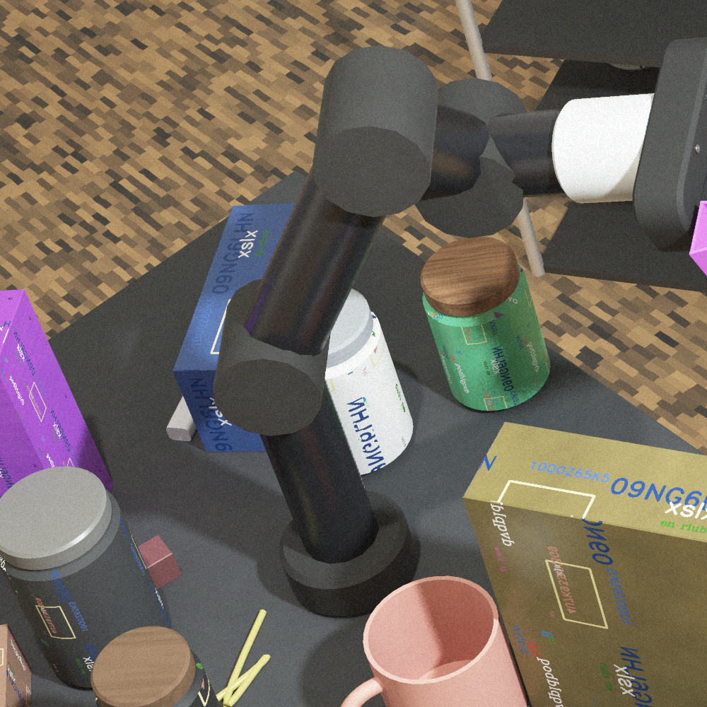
<question>how far away is the jar near (x=484, y=324) from the camera in this shot
No need to be exact.</question>
<answer>1.8 metres</answer>
<question>I'm wondering how far the cube near (x=159, y=561) is from the jar near (x=484, y=324). No need to be exact.</question>
<answer>0.3 metres</answer>
<question>Measured from the camera, is the cube near (x=159, y=561) farther than the spot at pixel (x=601, y=85)?</question>
<answer>no</answer>
<question>distance camera the spot at pixel (x=561, y=517)
No need to be exact.</question>
<answer>1.5 metres</answer>
